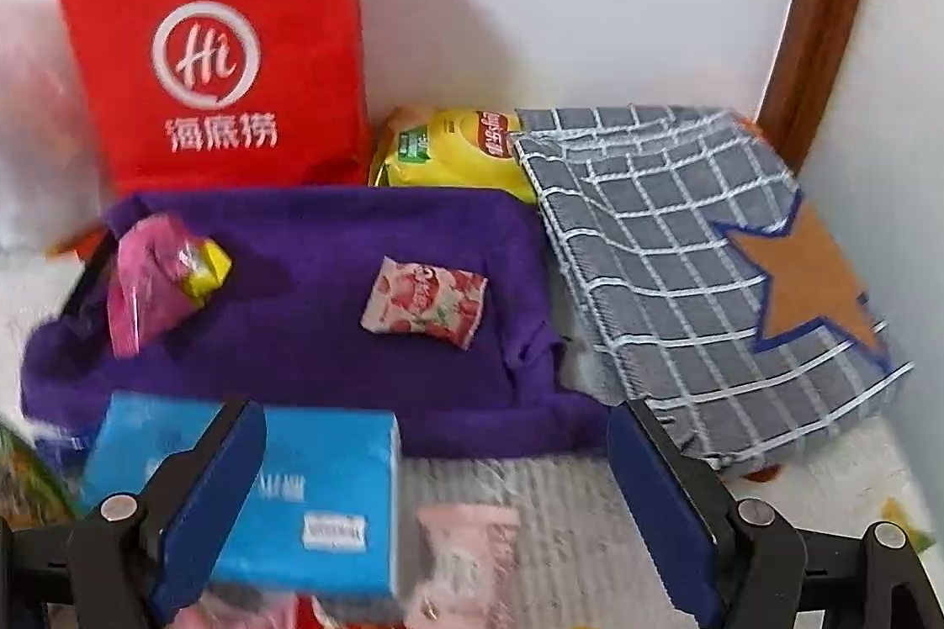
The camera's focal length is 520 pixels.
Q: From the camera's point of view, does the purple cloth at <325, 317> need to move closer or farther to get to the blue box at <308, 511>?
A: closer
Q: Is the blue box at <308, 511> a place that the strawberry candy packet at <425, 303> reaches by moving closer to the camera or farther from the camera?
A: closer
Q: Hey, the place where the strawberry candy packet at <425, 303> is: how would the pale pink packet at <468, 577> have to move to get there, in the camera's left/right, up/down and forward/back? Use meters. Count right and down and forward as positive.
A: (-0.022, -0.123, +0.125)
